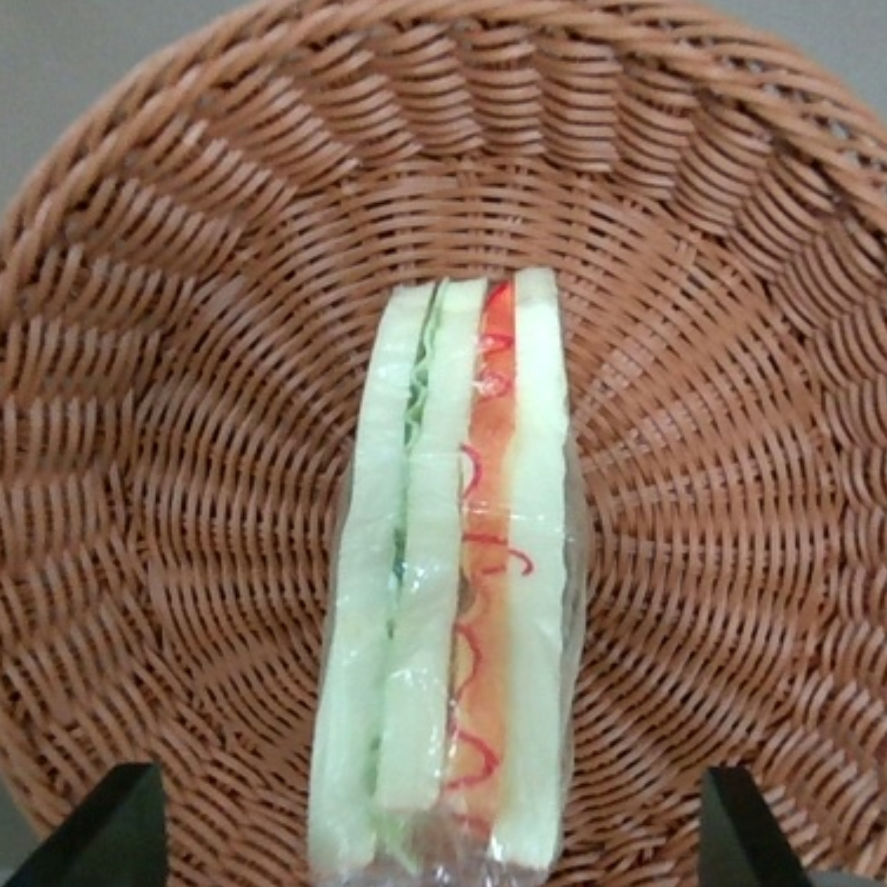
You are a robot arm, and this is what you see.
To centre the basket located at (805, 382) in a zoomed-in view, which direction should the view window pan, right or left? Right
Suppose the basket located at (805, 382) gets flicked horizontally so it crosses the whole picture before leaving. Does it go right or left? Left
